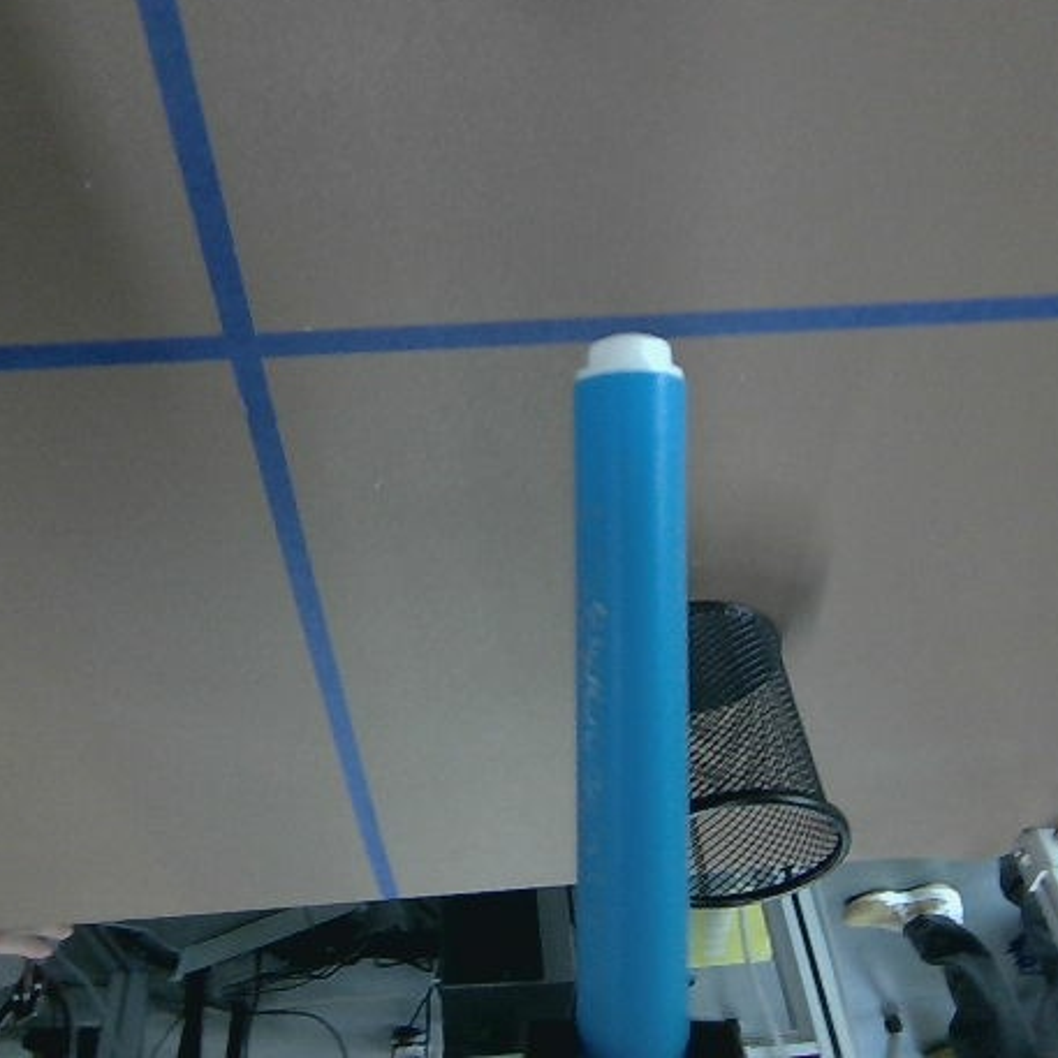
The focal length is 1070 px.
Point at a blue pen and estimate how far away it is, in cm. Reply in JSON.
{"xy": [633, 387], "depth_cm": 12.8}
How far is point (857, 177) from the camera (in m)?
0.321
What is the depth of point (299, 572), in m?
0.426
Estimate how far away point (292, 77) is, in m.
0.287
